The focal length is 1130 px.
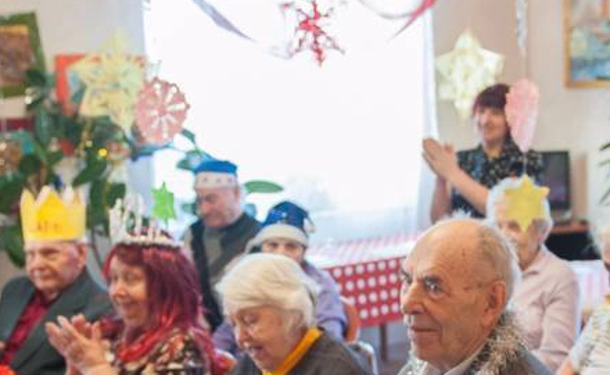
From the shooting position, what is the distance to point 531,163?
15.6ft

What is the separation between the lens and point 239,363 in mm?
2856

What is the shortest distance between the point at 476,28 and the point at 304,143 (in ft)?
5.09

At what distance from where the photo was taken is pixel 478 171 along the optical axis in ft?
15.8

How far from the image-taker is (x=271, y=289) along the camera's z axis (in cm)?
269

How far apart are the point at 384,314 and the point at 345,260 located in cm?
34

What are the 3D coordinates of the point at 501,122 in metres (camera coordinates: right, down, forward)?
(0.83, -0.27, 4.77)

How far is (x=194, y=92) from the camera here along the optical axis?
6.09 meters

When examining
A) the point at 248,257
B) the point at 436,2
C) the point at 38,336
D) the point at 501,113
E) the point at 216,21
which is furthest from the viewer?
the point at 436,2

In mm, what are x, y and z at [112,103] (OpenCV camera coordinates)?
(-853, -370, 5131)

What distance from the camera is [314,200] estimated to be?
6506 mm

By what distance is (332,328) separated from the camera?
3692 millimetres

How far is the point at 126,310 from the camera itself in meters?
3.15

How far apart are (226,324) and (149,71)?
206cm

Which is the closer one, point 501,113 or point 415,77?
point 501,113

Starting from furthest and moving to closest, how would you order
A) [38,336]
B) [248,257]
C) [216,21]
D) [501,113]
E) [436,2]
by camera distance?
[436,2], [216,21], [501,113], [38,336], [248,257]

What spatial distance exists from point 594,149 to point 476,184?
2.81 metres

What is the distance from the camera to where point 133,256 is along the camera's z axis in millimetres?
3150

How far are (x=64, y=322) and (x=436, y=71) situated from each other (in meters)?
4.37

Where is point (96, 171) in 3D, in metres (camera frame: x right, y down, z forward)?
(-0.94, -0.07, 5.16)

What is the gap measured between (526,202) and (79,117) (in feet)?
8.48

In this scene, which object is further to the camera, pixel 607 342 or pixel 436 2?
pixel 436 2

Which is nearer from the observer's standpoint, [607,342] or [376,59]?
[607,342]
